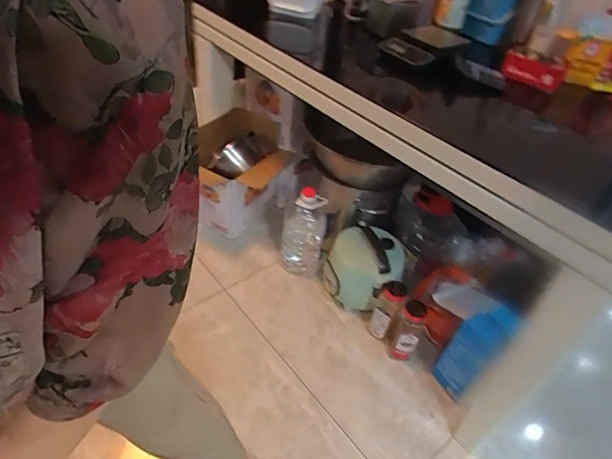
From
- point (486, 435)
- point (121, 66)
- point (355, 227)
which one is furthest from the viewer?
point (355, 227)

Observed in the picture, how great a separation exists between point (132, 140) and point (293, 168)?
1.455 meters

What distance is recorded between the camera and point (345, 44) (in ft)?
4.454

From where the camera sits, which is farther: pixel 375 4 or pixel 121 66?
pixel 375 4

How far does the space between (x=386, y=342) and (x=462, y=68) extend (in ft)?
2.707

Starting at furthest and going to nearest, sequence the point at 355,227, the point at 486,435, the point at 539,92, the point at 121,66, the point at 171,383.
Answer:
the point at 355,227
the point at 486,435
the point at 539,92
the point at 171,383
the point at 121,66

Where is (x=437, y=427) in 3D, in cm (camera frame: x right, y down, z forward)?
(35.8, 54.1, 110.7)

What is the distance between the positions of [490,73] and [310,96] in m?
0.437

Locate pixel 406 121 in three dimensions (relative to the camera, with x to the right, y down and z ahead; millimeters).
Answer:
(208, -223, 836)

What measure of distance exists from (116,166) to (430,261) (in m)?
1.278

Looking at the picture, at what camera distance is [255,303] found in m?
1.364

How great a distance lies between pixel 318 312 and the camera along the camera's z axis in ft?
4.467

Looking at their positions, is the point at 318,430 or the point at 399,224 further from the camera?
the point at 399,224

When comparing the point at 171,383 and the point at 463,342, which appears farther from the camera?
the point at 463,342

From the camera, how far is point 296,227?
1.452m

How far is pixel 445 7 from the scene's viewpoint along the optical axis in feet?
3.940

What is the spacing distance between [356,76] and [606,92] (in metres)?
0.710

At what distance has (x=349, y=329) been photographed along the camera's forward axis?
4.385 feet

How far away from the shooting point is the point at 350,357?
4.142 ft

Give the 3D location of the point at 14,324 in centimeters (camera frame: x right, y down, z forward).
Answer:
(-12.8, 4.2, 17.8)

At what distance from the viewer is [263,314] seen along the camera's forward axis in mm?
1336

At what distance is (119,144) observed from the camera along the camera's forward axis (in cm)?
16.2

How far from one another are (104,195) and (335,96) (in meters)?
0.864
